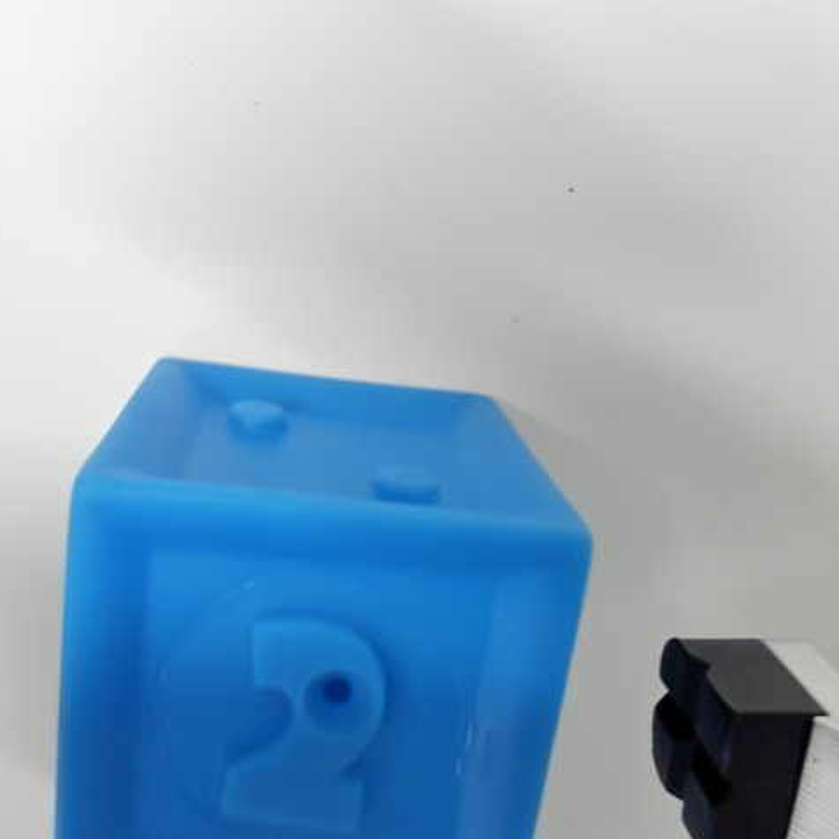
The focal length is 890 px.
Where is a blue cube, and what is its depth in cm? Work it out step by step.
Location: (323, 588)
Edge pixels: (67, 598), (576, 621)
Span in the image = sqrt((576 - 67)^2 + (621 - 598)^2) = 510 px
True span: about 5.2 cm
Distance = focal length * true span / span in the image = 890 * 5.2 / 510 = 9.1 cm
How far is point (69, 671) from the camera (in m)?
0.092
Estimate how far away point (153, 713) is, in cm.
9.5
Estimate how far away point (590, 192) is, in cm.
13.0
